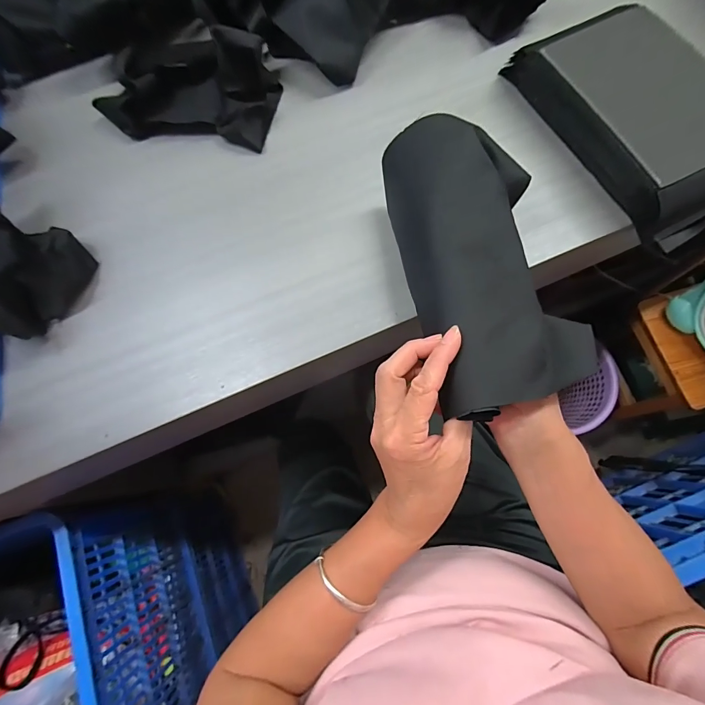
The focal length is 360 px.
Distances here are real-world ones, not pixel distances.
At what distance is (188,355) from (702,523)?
79.0cm

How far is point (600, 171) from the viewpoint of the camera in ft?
1.416

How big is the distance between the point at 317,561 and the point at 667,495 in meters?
0.760

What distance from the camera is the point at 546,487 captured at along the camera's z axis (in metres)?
0.293

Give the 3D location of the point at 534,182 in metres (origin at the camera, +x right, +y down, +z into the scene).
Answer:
(0.229, -0.213, 0.457)

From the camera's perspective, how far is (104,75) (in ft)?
1.751

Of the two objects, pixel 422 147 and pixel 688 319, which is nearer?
pixel 422 147

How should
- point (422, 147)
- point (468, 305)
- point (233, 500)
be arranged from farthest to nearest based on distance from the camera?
point (233, 500) > point (422, 147) > point (468, 305)

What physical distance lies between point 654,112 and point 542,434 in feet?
1.510

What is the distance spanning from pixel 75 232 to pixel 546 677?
0.621 m

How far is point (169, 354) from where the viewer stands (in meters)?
0.410

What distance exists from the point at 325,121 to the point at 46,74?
41.5 centimetres

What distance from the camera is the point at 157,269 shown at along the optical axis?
1.435 ft

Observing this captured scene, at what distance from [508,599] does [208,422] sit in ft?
1.255

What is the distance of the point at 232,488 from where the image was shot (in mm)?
1018

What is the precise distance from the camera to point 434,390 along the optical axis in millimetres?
249

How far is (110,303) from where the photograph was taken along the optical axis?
0.423m

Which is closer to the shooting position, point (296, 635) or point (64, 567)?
point (296, 635)

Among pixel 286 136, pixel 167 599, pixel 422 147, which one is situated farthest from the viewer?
pixel 167 599

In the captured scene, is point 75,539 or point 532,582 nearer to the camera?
point 532,582

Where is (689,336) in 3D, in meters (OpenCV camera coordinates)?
(0.632, -0.031, 0.682)

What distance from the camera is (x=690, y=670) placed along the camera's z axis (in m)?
0.242

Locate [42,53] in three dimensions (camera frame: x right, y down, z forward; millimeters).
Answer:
(-431, -416, 506)
